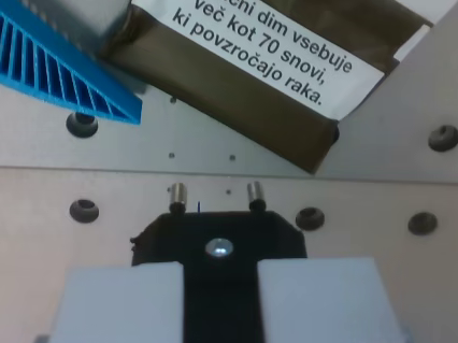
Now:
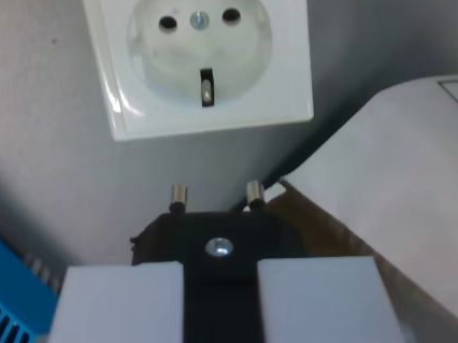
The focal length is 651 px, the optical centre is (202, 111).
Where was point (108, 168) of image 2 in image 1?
out of view
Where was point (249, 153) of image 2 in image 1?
out of view
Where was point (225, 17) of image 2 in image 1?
out of view
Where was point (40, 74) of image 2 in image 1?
out of view
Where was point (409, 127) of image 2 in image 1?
out of view
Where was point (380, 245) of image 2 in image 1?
out of view
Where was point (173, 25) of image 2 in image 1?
out of view
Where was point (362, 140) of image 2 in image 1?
out of view
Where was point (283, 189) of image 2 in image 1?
out of view
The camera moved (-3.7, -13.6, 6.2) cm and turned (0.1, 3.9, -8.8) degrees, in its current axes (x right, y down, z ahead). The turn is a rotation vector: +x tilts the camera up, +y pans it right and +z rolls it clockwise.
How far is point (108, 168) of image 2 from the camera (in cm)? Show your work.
Same point in image 1: out of view, so can't triangulate
Estimated depth ≈ 25.5 cm
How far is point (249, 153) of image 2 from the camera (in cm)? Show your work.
Same point in image 1: out of view, so can't triangulate
Estimated depth ≈ 25.2 cm
